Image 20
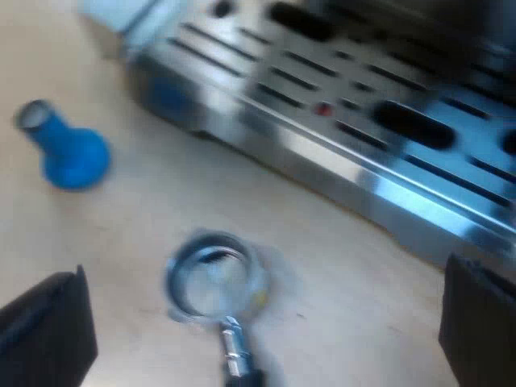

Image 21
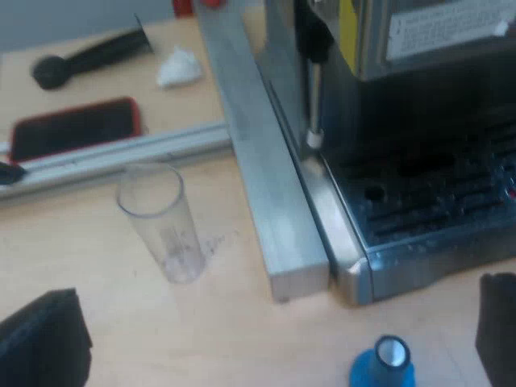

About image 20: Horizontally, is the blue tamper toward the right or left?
left
